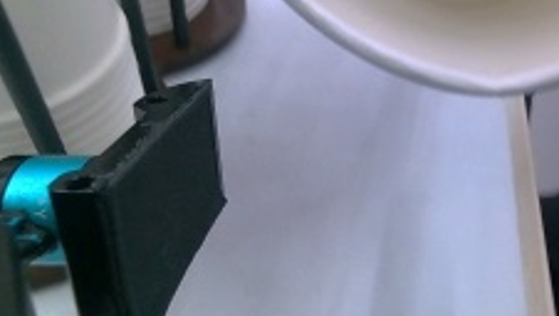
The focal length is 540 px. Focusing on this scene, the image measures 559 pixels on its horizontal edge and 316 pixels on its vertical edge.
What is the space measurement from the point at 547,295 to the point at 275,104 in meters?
0.143

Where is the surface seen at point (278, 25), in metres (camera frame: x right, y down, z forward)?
(0.000, -0.072, 0.293)

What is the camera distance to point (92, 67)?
7.04 inches

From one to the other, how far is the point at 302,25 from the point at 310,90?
5.1 centimetres

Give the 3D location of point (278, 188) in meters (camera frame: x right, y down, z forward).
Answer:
(0.000, 0.012, 0.227)

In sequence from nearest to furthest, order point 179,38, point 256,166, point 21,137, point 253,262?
point 21,137 → point 253,262 → point 256,166 → point 179,38

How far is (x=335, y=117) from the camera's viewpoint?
252mm

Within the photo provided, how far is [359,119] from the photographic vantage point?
251 mm

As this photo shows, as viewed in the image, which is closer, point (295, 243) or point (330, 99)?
point (295, 243)

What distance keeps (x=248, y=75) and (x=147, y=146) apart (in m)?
0.192

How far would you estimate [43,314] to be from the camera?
0.196m

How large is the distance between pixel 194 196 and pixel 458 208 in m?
0.154

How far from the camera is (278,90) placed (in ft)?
0.860

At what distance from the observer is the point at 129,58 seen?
199 mm

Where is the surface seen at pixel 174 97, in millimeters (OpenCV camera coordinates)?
(-18, -11, 96)

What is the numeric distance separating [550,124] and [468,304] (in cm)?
104.7

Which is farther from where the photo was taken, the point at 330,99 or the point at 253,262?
the point at 330,99

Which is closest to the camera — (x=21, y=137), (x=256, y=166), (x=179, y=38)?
(x=21, y=137)

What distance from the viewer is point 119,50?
0.622 ft

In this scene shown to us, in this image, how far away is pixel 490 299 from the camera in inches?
7.69

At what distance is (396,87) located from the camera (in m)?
0.265

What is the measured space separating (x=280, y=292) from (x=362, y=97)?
10.6 cm

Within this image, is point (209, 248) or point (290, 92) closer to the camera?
point (209, 248)
